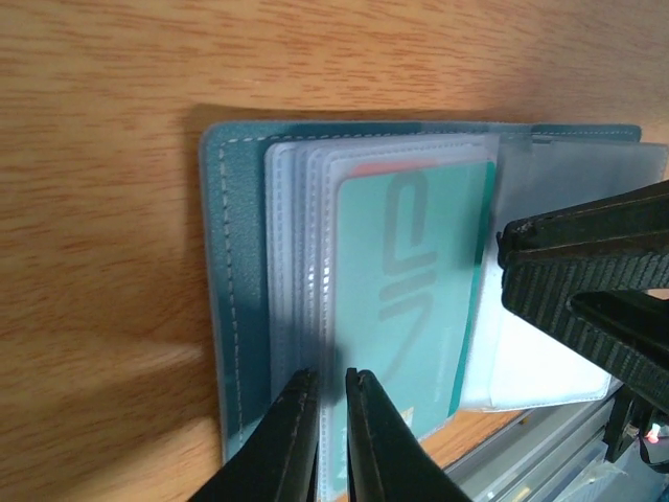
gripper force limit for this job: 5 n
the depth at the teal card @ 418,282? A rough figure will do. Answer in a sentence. The range from the camera to the teal card @ 418,282 is 106 millimeters.
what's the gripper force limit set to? the gripper force limit is 5 n.
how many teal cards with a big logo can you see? there is one.
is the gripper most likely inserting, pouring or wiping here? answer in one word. inserting
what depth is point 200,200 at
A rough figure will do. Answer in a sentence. Point 200,200 is at a depth of 79 millimeters.
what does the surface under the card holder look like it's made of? wood or wood-look laminate
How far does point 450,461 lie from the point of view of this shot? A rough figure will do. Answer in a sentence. The distance between the lens and point 450,461 is 179 millimeters.
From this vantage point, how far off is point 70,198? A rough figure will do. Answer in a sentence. The estimated depth of point 70,198 from the camera is 66 millimeters.
